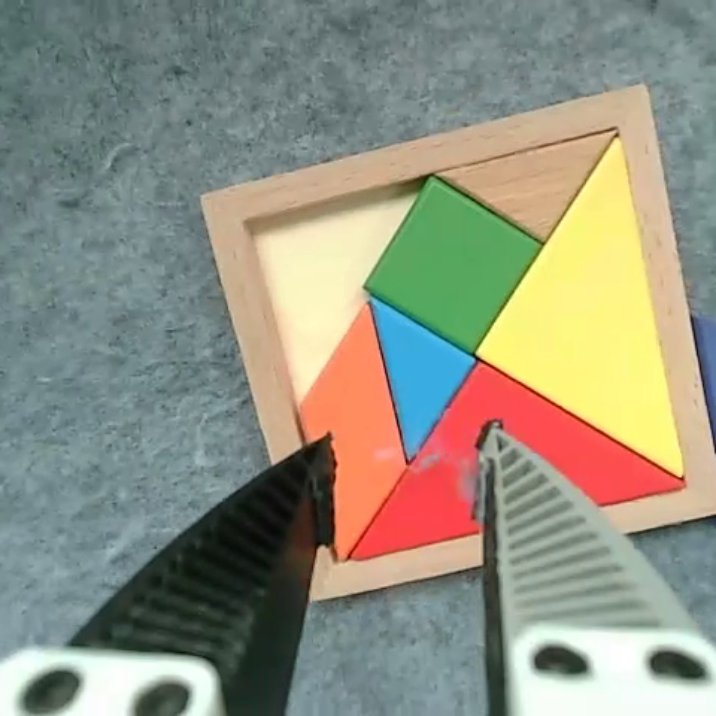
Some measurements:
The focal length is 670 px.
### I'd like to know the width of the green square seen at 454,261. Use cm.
About 3.5 cm

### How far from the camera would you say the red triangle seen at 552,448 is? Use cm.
About 18.5 cm

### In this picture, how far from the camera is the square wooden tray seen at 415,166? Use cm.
About 17.7 cm

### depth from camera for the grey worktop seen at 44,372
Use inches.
About 7.7 in

